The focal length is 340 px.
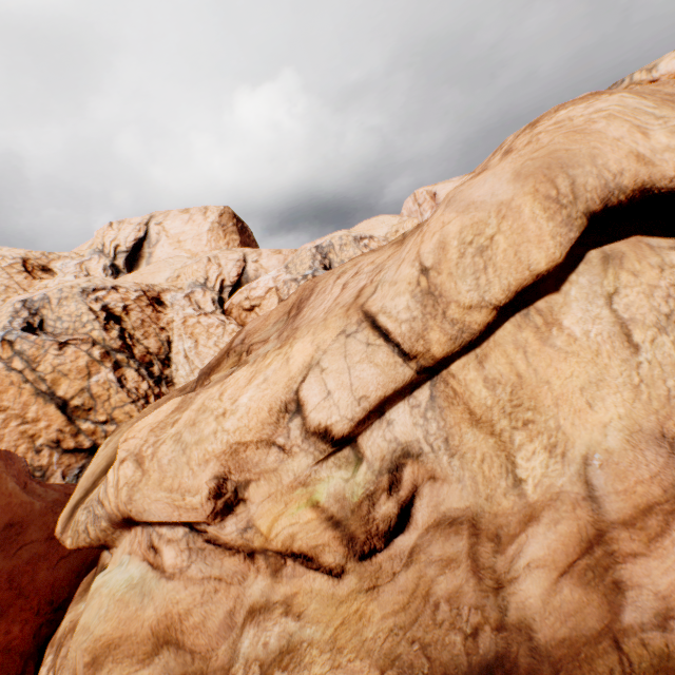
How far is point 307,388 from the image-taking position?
6805 mm

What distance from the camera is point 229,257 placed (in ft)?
141

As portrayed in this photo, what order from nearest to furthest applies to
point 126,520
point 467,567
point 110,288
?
1. point 467,567
2. point 126,520
3. point 110,288

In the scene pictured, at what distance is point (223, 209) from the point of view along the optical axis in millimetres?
69438

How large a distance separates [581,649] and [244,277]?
43.6 metres

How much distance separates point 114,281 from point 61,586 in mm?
30489

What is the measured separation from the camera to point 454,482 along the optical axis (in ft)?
21.3

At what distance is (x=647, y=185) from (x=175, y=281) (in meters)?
43.9

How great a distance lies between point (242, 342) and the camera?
1070 centimetres

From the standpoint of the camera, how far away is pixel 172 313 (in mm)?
36094

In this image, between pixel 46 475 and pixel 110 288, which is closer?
pixel 46 475

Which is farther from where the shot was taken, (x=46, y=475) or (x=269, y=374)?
(x=46, y=475)

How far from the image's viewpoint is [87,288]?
102 feet

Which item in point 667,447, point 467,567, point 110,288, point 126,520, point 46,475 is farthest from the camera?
point 110,288

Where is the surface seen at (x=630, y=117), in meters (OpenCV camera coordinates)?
(5.68, -4.27, 6.55)

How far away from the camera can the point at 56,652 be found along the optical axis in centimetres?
930

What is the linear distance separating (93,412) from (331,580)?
29.5 metres

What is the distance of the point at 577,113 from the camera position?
706cm

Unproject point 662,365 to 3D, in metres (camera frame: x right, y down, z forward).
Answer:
(5.51, 0.47, 5.72)

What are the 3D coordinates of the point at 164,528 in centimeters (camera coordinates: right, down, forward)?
(-372, 411, 724)

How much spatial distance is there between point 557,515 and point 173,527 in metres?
7.34

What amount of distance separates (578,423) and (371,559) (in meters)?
4.50
